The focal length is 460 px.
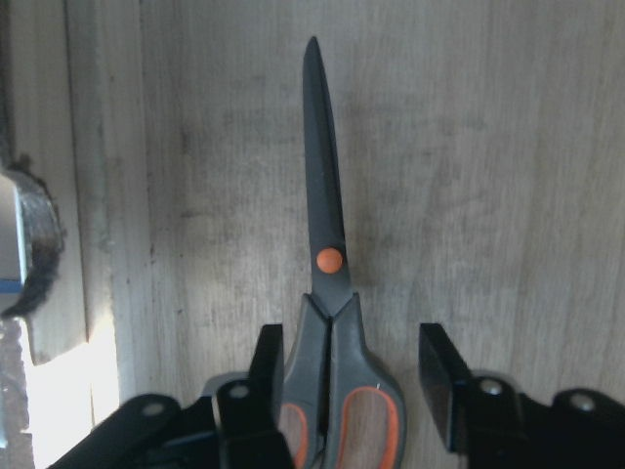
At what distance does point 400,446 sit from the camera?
197 millimetres

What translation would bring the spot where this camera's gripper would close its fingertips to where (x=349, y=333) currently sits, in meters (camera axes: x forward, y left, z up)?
(0.022, 0.000, -0.001)

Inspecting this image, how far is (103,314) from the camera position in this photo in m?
0.154

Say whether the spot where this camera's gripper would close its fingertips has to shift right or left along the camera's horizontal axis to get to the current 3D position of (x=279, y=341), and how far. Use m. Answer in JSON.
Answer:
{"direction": "left", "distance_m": 0.024}

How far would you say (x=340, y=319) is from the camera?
18.1 cm

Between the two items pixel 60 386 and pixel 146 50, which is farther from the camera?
pixel 146 50

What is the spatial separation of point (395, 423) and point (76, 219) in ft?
0.483

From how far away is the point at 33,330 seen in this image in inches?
4.97

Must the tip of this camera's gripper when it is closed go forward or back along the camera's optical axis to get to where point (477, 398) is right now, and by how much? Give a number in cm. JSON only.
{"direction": "back", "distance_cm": 5.6}

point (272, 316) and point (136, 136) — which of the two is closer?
point (136, 136)

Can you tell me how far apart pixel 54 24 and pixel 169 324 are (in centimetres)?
11.8

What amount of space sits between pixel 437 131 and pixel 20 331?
0.156 m

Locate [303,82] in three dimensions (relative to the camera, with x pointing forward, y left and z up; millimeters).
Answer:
(172, 7, 57)

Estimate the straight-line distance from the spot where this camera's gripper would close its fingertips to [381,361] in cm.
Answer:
4.2

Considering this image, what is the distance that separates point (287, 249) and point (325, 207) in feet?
0.091

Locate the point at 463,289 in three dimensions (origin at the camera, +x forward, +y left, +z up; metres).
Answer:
(0.191, -0.060, -0.024)

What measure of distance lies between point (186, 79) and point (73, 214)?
0.226 feet

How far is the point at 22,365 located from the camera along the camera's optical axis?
0.125 m

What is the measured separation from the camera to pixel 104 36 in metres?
0.149

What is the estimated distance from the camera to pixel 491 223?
187 mm

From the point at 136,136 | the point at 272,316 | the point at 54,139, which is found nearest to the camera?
the point at 54,139

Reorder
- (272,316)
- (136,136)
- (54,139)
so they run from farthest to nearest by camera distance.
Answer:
(272,316) → (136,136) → (54,139)

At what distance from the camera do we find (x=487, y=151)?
0.600 feet

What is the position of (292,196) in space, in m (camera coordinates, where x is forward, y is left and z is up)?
(0.185, 0.011, 0.015)

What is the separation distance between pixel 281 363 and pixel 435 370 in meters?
0.047

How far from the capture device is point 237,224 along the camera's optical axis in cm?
18.7
